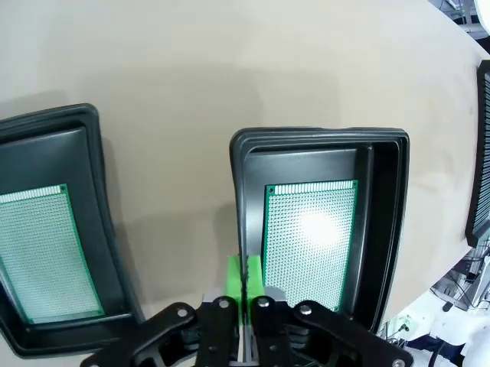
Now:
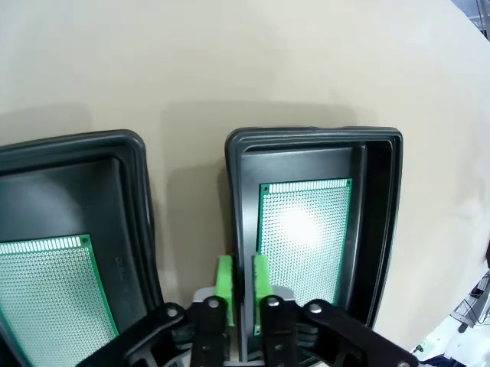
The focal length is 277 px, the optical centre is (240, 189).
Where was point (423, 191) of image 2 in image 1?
hidden
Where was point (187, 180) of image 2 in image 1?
[128, 140]
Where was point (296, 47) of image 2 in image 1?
[218, 35]
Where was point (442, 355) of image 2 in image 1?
[428, 334]
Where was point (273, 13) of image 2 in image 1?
[197, 10]
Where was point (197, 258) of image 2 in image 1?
[139, 202]
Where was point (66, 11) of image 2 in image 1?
[42, 25]
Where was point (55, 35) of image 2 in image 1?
[35, 43]
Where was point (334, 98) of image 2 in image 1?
[255, 73]
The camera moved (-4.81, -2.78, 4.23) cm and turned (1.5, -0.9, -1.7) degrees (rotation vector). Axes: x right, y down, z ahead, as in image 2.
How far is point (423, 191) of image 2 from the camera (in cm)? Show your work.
In image 1: hidden, so can't triangulate
Depth by eye: about 27.9 cm
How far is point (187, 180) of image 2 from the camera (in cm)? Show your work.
In image 1: (128, 140)
Lens distortion: too large to triangulate
Depth by eye: about 14.6 cm
